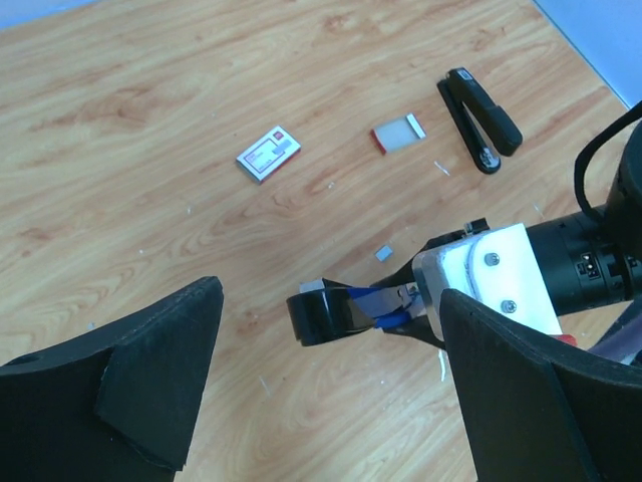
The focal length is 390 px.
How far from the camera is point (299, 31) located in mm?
535

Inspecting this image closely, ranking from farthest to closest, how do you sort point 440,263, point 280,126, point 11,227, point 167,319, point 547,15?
1. point 547,15
2. point 280,126
3. point 11,227
4. point 440,263
5. point 167,319

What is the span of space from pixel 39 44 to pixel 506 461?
58.1 cm

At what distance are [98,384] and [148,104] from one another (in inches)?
17.64

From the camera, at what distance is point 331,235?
454 mm

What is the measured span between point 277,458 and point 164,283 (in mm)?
204

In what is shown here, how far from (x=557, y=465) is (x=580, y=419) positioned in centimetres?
1.3

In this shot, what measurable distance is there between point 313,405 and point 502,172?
1.294ft

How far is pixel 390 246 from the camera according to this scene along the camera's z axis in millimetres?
467

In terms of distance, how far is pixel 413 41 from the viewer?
1.896ft

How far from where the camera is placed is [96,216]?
1.314ft

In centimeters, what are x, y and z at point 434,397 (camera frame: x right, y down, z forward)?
(11.7, 16.6, 42.3)

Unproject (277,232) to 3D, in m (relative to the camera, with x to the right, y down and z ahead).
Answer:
(-0.056, -0.013, 0.440)

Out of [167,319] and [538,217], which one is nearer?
[167,319]

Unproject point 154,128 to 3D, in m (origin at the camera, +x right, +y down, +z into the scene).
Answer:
(-0.197, -0.133, 0.444)

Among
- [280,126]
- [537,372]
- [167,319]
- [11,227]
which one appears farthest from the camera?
[280,126]

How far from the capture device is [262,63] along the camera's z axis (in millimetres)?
504

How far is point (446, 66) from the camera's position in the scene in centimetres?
57.8

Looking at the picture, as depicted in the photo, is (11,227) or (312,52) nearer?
(11,227)

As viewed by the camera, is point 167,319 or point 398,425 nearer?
point 167,319

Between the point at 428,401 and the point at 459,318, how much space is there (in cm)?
33.1

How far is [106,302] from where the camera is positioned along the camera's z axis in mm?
379

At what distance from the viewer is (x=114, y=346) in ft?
0.28
